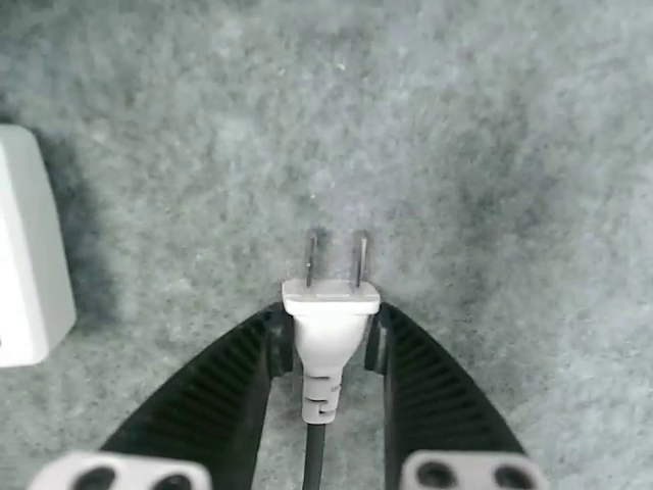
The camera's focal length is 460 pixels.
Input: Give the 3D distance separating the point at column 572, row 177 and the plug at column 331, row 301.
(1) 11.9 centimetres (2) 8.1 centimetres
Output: 2
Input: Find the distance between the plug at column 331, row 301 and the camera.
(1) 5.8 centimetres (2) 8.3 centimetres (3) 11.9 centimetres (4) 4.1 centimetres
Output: 3
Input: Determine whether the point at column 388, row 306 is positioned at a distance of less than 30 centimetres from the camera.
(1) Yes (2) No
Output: 1
